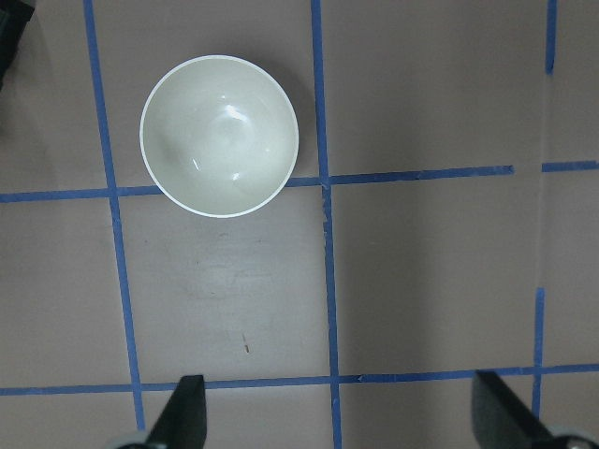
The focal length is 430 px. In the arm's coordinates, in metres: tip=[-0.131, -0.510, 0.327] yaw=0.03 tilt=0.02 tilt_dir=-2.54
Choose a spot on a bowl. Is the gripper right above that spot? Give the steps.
Bowl: pixel (219, 137)
Where the gripper would land: (319, 240)
Gap right in the picture ≈ -0.107 m
Gap up in the picture ≈ 0.118 m
Picture right, in the arm's axes = (cos(yaw), sin(yaw)) = (cos(0.03), sin(0.03)) = (1.000, 0.030)
Picture up, in the arm's axes = (-sin(yaw), cos(yaw)) = (-0.030, 1.000)
Move = gap right × picture right + gap up × picture up = -0.107 × (1.000, 0.030) + 0.118 × (-0.030, 1.000) = (-0.111, 0.115) m
Goal = tip + move = (-0.131, -0.510) + (-0.111, 0.115) = (-0.242, -0.395) m
Length of the move = √((-0.111)² + 0.115²) = 0.160 m
Lined up (within 0.02 m)? 0.160 ≥ 0.02, so no
